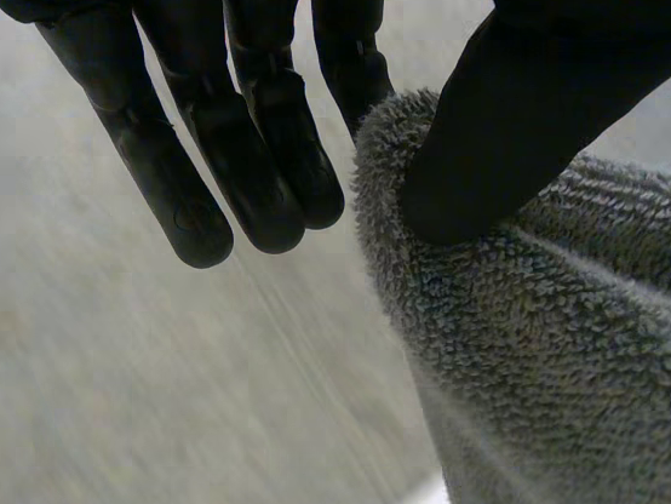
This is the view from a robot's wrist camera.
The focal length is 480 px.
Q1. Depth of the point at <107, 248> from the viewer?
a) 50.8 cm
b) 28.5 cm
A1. a

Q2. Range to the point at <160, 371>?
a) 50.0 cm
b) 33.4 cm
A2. a

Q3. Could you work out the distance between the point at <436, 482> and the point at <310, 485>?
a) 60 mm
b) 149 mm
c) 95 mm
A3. b

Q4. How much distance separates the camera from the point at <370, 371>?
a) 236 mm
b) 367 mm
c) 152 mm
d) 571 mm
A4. d

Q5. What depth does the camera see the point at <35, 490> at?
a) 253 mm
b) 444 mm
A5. b

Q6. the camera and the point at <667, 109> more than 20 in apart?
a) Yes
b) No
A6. a

